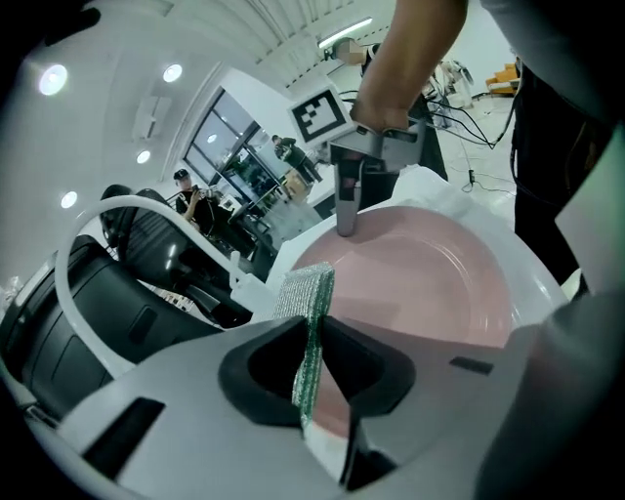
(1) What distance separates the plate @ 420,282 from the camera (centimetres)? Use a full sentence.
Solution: The z-distance from the camera to the plate @ 420,282 is 13.9 cm.
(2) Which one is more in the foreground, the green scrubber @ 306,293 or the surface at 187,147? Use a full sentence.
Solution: Between the green scrubber @ 306,293 and the surface at 187,147, the one closer to the camera is the green scrubber @ 306,293.
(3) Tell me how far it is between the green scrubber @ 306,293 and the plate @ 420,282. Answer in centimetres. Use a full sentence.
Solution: Taking depth into account, the green scrubber @ 306,293 and the plate @ 420,282 are 12.8 cm apart.
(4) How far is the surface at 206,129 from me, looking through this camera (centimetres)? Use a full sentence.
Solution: The z-distance from the camera to the surface at 206,129 is 353.7 cm.
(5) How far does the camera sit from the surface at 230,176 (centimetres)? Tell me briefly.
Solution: The surface at 230,176 sits 463.3 cm from the camera.
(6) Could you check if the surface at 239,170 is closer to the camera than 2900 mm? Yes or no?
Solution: no
